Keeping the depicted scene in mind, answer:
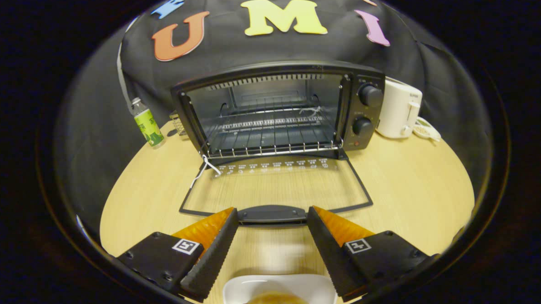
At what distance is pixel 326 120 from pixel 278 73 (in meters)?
0.163

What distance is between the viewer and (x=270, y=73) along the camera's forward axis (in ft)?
0.549

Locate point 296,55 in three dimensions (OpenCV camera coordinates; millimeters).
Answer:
(98, -430, 450)

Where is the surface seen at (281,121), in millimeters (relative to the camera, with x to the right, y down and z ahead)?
(25, -77, 321)

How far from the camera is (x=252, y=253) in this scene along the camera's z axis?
0.491 feet

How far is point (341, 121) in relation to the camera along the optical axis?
0.715 feet

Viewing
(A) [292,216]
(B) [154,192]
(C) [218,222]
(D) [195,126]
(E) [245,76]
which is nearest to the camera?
(C) [218,222]

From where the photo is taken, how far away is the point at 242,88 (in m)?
0.392

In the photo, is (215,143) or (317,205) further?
(215,143)

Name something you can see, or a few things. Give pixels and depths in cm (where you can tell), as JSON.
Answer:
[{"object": "black toaster oven", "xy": [279, 112], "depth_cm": 35.7}, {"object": "green-labelled bottle", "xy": [146, 123]}, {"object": "white appliance", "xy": [397, 112]}, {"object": "light wooden table", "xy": [411, 191]}]

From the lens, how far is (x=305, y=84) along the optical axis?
36.3 cm

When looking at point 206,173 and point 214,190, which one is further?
point 206,173

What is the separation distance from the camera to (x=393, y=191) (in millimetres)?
185

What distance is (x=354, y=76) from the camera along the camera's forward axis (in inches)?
6.16

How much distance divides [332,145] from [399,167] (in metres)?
0.175

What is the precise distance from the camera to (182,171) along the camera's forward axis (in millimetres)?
296

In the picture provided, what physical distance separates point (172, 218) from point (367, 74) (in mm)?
411

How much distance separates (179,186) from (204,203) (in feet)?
0.277
